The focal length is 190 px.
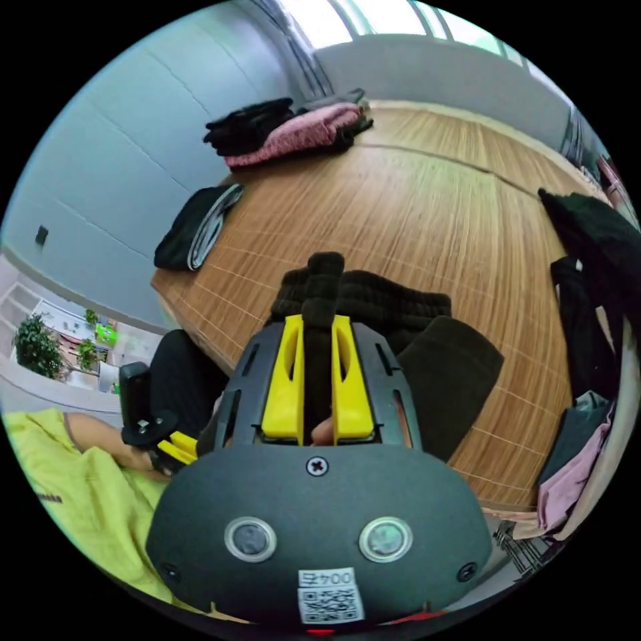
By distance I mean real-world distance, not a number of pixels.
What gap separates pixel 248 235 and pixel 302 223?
0.188m

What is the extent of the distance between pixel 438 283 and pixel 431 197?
0.847ft

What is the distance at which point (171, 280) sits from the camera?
0.634 metres

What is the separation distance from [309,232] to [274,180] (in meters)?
0.411

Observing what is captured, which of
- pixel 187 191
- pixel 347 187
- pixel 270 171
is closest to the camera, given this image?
pixel 347 187

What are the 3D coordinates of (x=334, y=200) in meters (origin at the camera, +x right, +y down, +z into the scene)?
(0.035, -0.349, 0.448)

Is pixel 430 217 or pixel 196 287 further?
pixel 196 287

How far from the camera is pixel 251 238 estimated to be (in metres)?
0.515

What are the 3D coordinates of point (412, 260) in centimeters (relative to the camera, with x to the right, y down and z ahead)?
(17.7, -13.4, 33.4)

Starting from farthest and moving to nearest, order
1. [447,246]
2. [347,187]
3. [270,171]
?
[270,171]
[347,187]
[447,246]

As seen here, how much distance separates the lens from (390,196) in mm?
399

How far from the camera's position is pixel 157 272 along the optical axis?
713mm

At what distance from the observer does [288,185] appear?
0.550 m

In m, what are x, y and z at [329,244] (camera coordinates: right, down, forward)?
(0.017, -0.192, 0.405)

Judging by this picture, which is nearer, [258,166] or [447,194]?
[447,194]

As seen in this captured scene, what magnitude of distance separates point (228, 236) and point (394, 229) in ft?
1.775

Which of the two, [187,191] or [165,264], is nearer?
[165,264]

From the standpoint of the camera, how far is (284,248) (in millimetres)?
450

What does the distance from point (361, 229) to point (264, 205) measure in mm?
383

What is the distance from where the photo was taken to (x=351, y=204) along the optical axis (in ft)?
1.397

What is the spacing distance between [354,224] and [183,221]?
2.516ft

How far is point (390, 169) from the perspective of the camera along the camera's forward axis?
0.432 meters

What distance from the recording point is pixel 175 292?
0.597m
